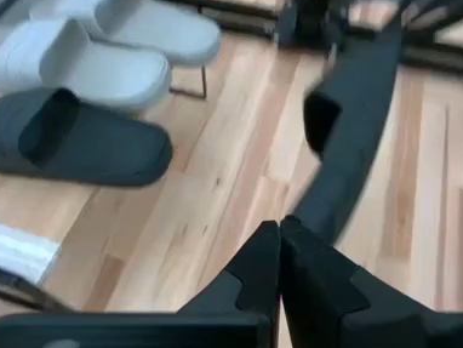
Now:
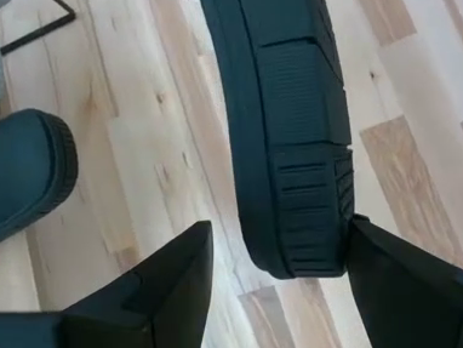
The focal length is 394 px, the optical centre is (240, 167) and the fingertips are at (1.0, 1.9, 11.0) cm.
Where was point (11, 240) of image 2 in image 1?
[82, 187]
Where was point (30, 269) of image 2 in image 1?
[77, 214]
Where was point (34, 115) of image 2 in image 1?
[162, 133]
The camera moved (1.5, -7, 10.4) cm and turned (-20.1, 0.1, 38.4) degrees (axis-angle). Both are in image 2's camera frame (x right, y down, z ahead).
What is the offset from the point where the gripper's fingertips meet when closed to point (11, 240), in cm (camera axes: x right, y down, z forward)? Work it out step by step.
Same point in image 1: (82, 187)
Lens distortion: small
With the camera's turn undone = (82, 187) rotated by (20.1, -0.1, -38.4) degrees = (83, 153)
Disparity in y = 153 - 240 = -87 px
Pixels from centre = 153 - 167 = -14 px
Depth = (focal length · move down - pixels from centre · move ahead) / disparity = (394 · (-7) - (-14) · 10.4) / (-87) = (-2758 - (-145.6)) / (-87) = -2612.4 / (-87) = 30.0 cm
Right of the camera ≈ -17.6 cm
Down from the camera ≈ 5.6 cm
Offset = (right, down, depth) - fingertips = (-17.6, 5.6, 30.0) - (1.0, 1.9, 11.0) = (-18.6, 3.7, 19.0) cm
Between the fingers? no
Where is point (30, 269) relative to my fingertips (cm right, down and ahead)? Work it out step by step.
Same point in image 1: (77, 214)
Lens distortion: small
With the camera's turn undone = (77, 214) rotated by (20.1, -0.1, -38.4) degrees = (99, 175)
Disparity in y = 175 - 269 = -94 px
Pixels from centre = 175 - 167 = 8 px
Depth = (focal length · move down - pixels from centre · move ahead) / disparity = (394 · (-7) - 8 · 10.4) / (-94) = (-2758 - 83.2) / (-94) = -2841.2 / (-94) = 30.2 cm
Right of the camera = (x - centre x) · depth / focal length = (30 - 240) · 30.2 / 394 = -16.1 cm
Down from the camera = (y - centre y) · depth / focal length = (269 - 167) · 30.2 / 394 = 7.8 cm
Offset = (right, down, depth) - fingertips = (-16.1, 7.8, 30.2) - (1.0, 1.9, 11.0) = (-17.1, 5.9, 19.2) cm
Between the fingers? no
